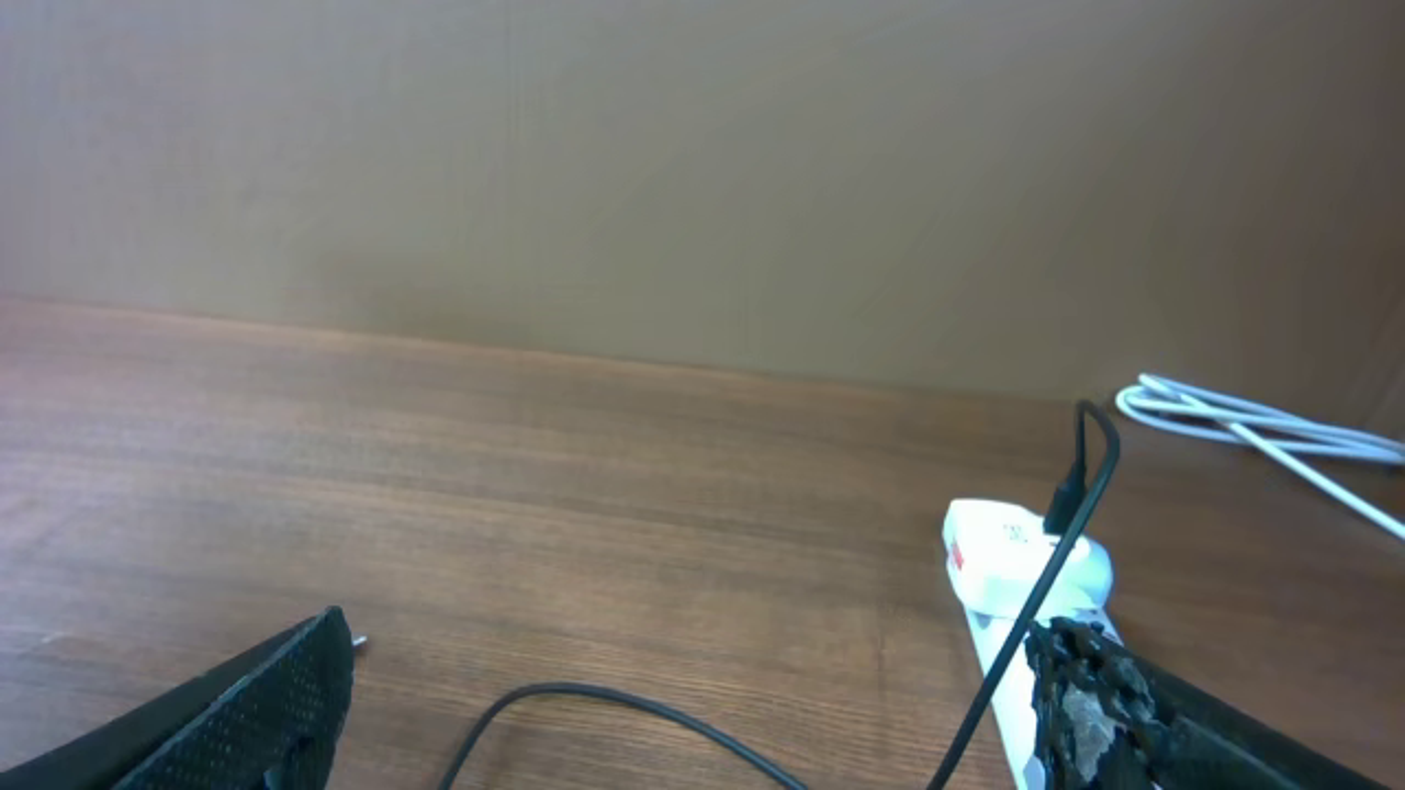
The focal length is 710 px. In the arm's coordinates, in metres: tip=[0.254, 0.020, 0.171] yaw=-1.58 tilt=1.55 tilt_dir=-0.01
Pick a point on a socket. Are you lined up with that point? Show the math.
Socket: at (999, 558)
Spot straight below the gripper: below the picture
Error right in the picture ≈ 0.151 m
Error up in the picture ≈ 0.196 m
Picture right, in the arm's axes = (cos(yaw), sin(yaw)) = (cos(-1.58), sin(-1.58)) = (-0.009, -1.000)
Picture up, in the arm's axes = (-sin(yaw), cos(yaw)) = (1.000, -0.009)
Move = error right * picture right + error up * picture up = 0.151 * (-0.009, -1.000) + 0.196 * (1.000, -0.009) = (0.195, -0.153) m
New position = tip + move = (0.254, 0.020) + (0.195, -0.153) = (0.449, -0.133) m
Length of the move = sqrt(0.195^2 + (-0.153)^2) = 0.248 m
Lined up (within 0.02 m)? 0.248 >= 0.02, so no
